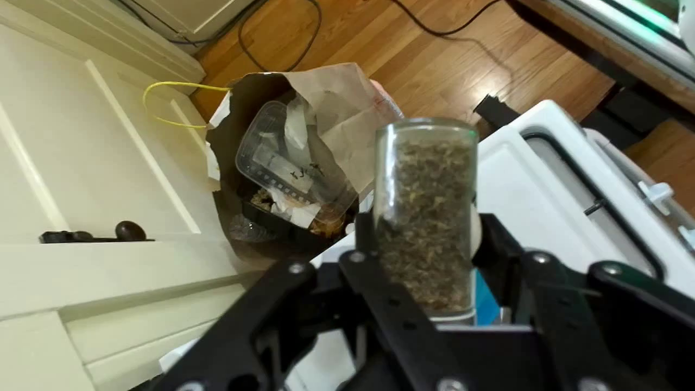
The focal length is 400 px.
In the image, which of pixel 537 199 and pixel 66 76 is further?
pixel 66 76

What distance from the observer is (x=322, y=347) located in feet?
1.636

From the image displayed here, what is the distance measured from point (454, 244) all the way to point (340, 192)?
0.598m

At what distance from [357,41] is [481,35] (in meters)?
0.446

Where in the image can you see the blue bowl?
(487, 301)

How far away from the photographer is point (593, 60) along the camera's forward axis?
61.2 centimetres

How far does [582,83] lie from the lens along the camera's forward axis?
121.1 cm

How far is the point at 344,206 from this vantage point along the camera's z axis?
0.739 meters

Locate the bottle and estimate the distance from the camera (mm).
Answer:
[426,206], 152 mm

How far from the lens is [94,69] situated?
1.200m

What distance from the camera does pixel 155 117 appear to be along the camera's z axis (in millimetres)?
1337

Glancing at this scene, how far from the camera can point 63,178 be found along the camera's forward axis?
2.591 feet

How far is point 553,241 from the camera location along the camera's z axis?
0.434 meters

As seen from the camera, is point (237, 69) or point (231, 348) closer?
point (231, 348)

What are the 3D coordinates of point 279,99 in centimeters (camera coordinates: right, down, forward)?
(-11.9, -16.5, 67.1)

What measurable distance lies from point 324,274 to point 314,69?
0.606m

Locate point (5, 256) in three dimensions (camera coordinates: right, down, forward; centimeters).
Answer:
(-37.0, 6.4, 42.9)

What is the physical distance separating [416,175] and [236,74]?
1.667 meters

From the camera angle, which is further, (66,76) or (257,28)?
(257,28)
